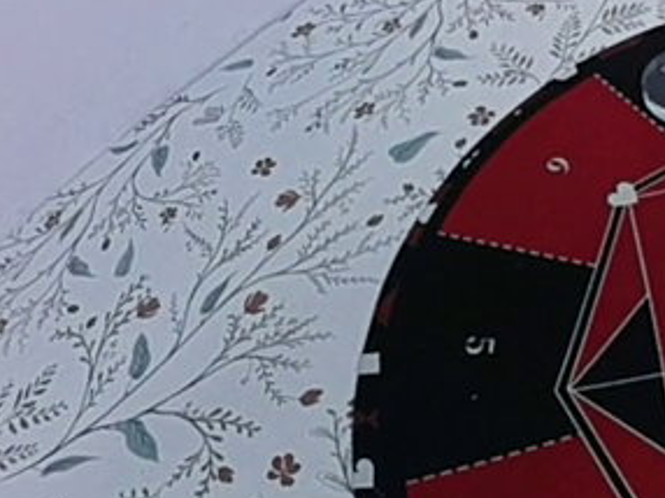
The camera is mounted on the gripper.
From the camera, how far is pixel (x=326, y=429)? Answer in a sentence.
Pixel (x=326, y=429) has a depth from the camera of 370 mm.

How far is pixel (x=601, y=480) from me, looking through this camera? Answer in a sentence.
The camera sees pixel (x=601, y=480) at a depth of 302 mm.

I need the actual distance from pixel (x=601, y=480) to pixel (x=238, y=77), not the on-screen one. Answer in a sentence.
From pixel (x=601, y=480) to pixel (x=238, y=77) it is 402 mm.

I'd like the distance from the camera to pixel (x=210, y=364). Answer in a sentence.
From where the picture was taken, pixel (x=210, y=364) is about 421 mm away.

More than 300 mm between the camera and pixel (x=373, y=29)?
yes

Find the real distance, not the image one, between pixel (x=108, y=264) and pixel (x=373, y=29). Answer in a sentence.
From pixel (x=108, y=264) to pixel (x=373, y=29) it is 250 mm.

